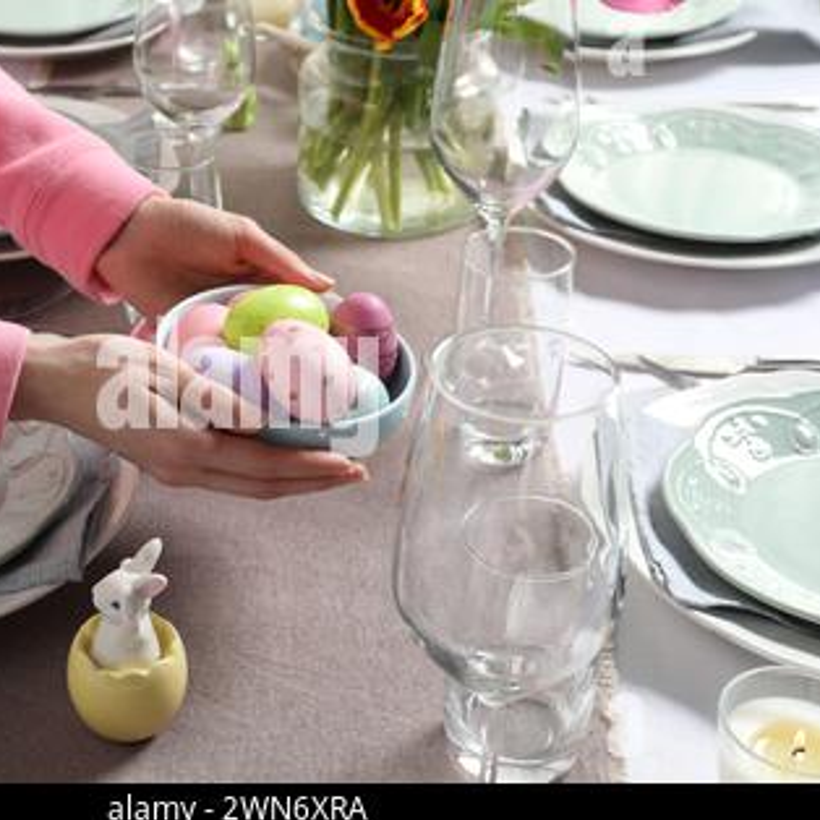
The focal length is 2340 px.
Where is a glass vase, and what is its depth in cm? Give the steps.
Pixel: (372, 139)
Edges: (346, 35), (398, 236)
Apparent size = √((398 − 346)² + (236 − 35)²) = 208 px
True size ≈ 14.5 cm
Depth = focal length × true size ÷ apparent size = 2340 × 14.5 ÷ 208 = 163.1 cm
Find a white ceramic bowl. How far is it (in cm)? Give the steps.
Pixel: (332, 432)
Edges: (168, 312), (395, 432)
Apparent size = √((395 − 168)² + (432 − 312)²) = 257 px
True size ≈ 14.7 cm
Depth = focal length × true size ÷ apparent size = 2340 × 14.7 ÷ 257 = 133.8 cm
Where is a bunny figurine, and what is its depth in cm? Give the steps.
Pixel: (129, 656)
Edges: (124, 740), (150, 541)
Apparent size = √((150 − 124)² + (740 − 541)²) = 201 px
True size ≈ 10.3 cm
Depth = focal length × true size ÷ apparent size = 2340 × 10.3 ÷ 201 = 119.9 cm
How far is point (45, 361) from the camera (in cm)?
133.5
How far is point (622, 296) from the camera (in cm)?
155.2
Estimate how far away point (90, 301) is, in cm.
157.1
